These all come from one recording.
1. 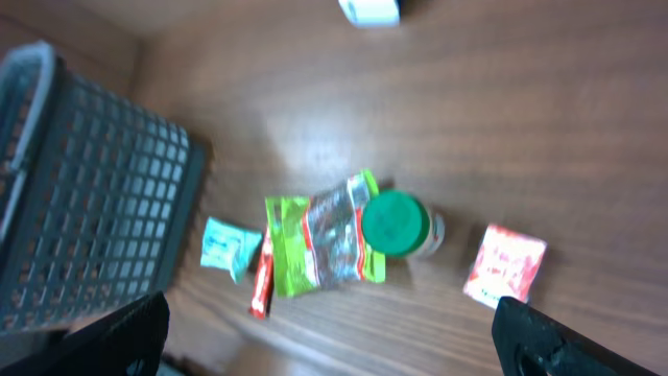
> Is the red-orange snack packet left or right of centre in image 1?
Right.
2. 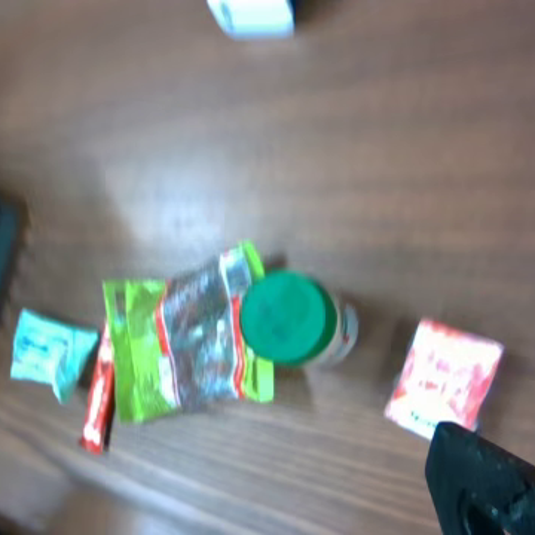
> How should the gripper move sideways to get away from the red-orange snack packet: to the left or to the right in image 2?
Left.
